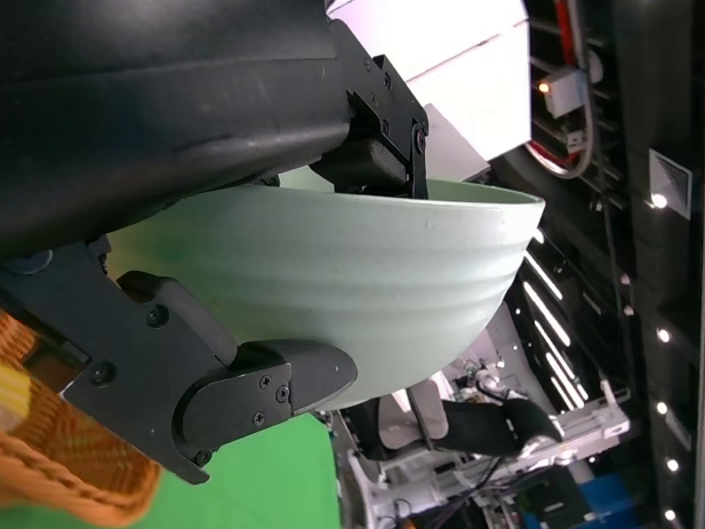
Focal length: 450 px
> is the spot at pixel (615, 294) closer than 6.4 metres to the camera
(yes/no)
Yes
> is the spot at pixel (658, 502) closer than 3 metres to the camera
(yes/no)
No
> is the spot at pixel (152, 493) closer than 0.7 metres to the camera
(yes/no)
Yes
> is the spot at pixel (475, 389) closer than 1.2 metres to the camera
(yes/no)
No
> is the spot at pixel (547, 301) closer than 10 metres to the camera
(yes/no)
Yes
> is the spot at pixel (638, 301) closer than 10 metres to the camera
(yes/no)
Yes
> How distant is the spot at pixel (638, 301) from the spot at pixel (615, 294)?
0.36 metres
> Could you work out the distance between the spot at pixel (614, 359) and the spot at pixel (658, 502)?
1.72 metres
